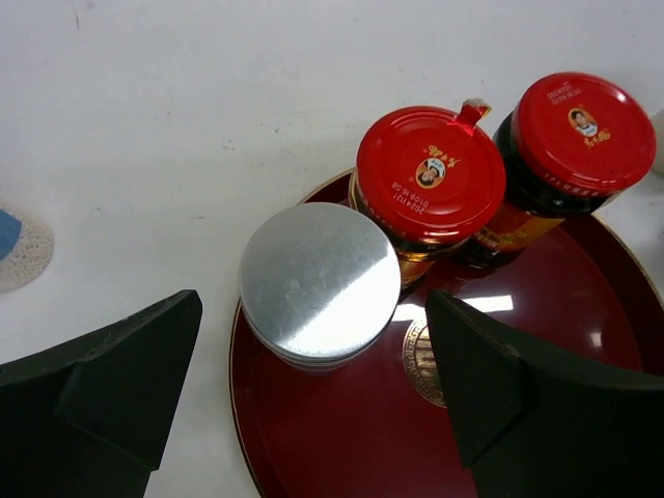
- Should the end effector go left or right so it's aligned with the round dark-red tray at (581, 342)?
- right
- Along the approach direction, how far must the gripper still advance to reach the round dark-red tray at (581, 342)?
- 5.4 cm
